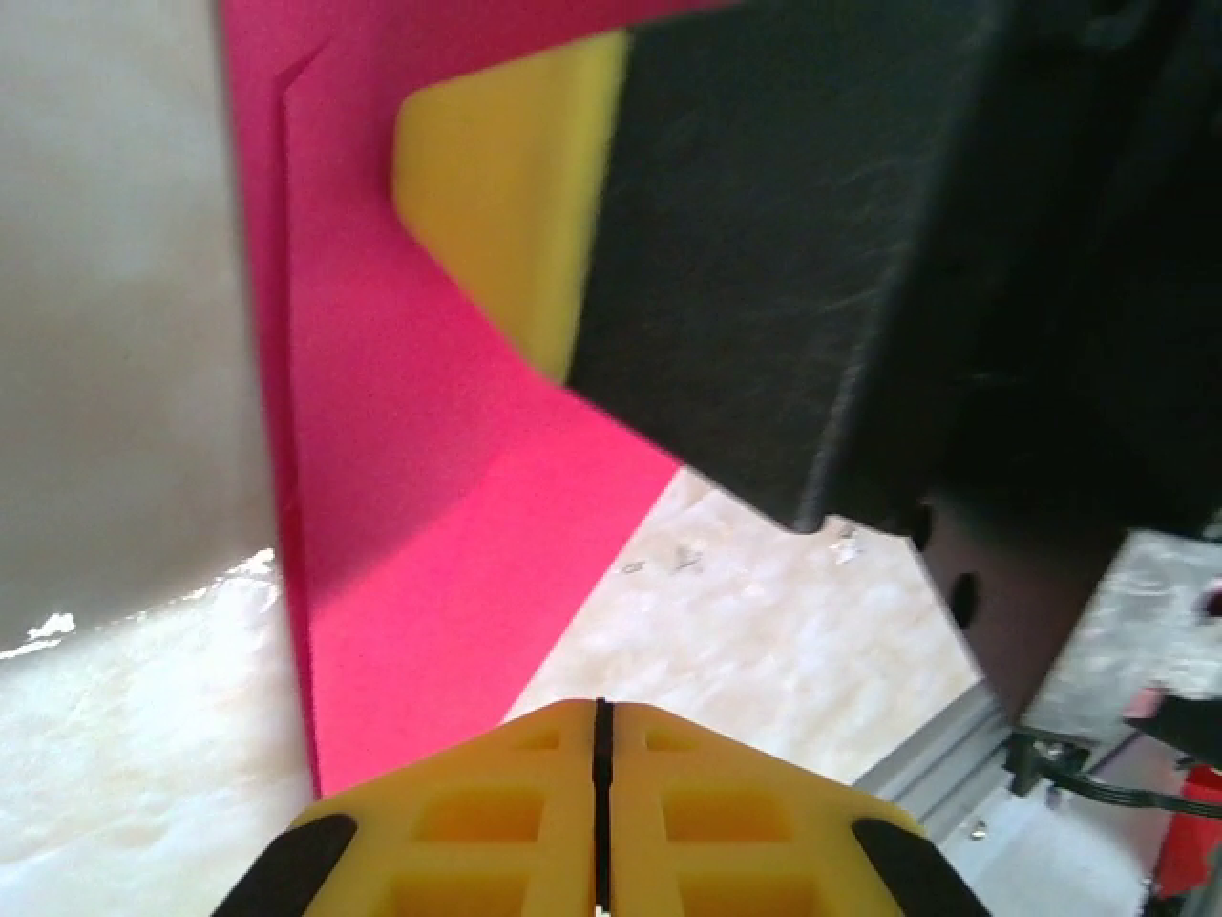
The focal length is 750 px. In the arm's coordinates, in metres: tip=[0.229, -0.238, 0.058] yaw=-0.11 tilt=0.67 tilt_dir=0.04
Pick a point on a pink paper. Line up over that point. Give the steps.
Pink paper: pixel (455, 497)
Going straight down, the gripper lands at: (432, 585)
Error right in the image: about 0.005 m
Error up in the image: about 0.015 m
Image right, in the arm's axes = (cos(yaw), sin(yaw)) = (cos(-0.11), sin(-0.11)) = (0.994, -0.110)
Image up, in the arm's axes = (-sin(yaw), cos(yaw)) = (0.110, 0.994)
Move = error right * image right + error up * image up = 0.005 * (0.994, -0.110) + 0.015 * (0.110, 0.994) = (0.007, 0.014) m
Goal = tip + move = (0.229, -0.238) + (0.007, 0.014) = (0.236, -0.224) m
Length of the move = sqrt(0.007^2 + 0.014^2) = 0.016 m
Lined up to begin with (within 0.02 m)? 0.016 < 0.02, so yes
